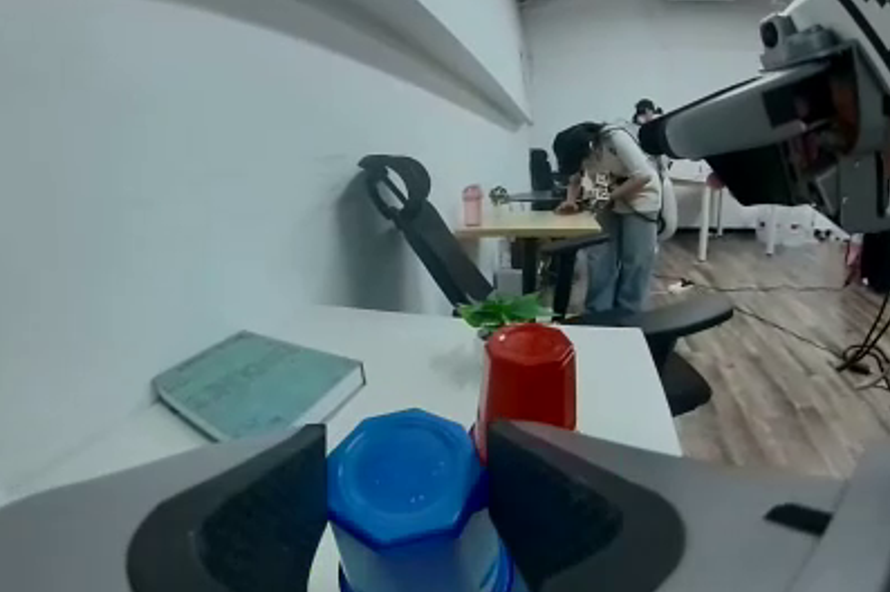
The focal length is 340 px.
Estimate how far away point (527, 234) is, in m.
1.335
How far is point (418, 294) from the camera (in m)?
1.192
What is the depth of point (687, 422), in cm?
106.2
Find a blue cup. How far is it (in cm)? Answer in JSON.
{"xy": [424, 570], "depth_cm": 7.8}
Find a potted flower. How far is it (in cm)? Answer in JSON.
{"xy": [489, 315], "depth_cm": 39.3}
